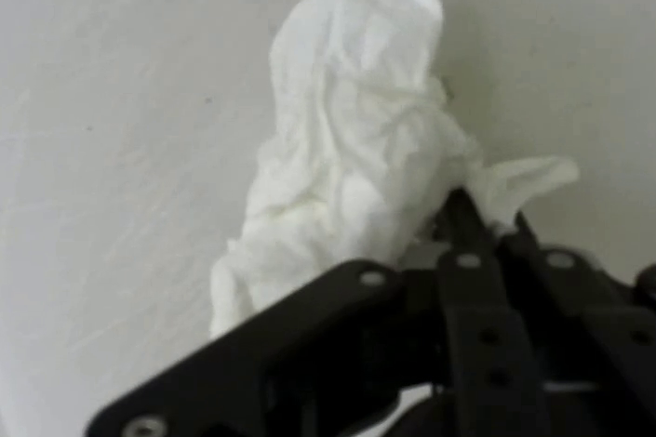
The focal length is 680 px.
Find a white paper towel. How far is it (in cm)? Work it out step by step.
Pixel: (368, 153)
Edges: (282, 28), (398, 258)
Size in the image = sqrt((398 - 282)**2 + (258 - 28)**2) = 258 px
Real size ~ 5.8 cm
Distance from the camera = focal length * real size / size in the image = 680 * 5.8 / 258 = 15.3 cm
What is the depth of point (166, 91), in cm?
17.0
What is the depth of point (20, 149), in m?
0.174
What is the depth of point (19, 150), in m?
0.174
